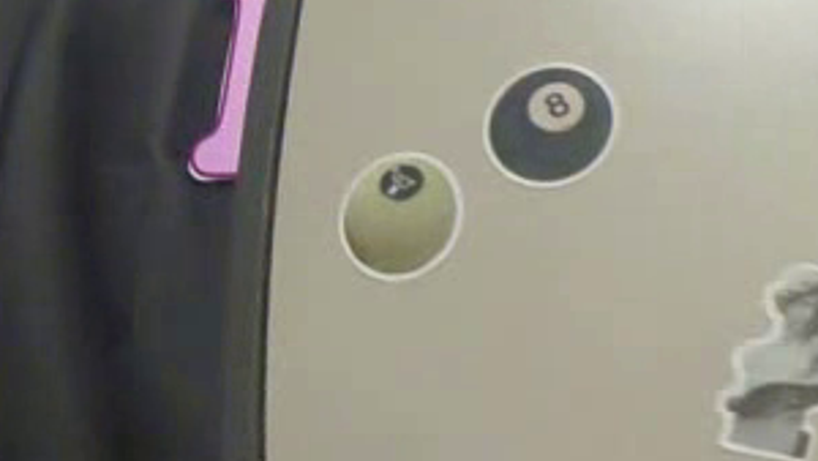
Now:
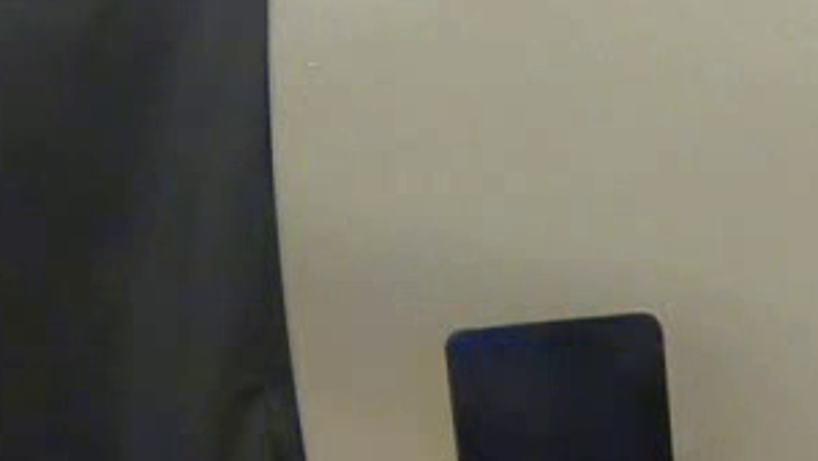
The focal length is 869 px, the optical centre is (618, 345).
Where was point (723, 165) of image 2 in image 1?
[453, 419]
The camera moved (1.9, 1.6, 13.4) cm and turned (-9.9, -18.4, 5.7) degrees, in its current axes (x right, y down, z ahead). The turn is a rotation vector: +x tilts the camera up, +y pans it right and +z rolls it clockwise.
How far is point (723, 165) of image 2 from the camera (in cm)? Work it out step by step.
Match in image 1: (453, 419)
Lens distortion: too large to triangulate
Depth by eye ≈ 15.3 cm
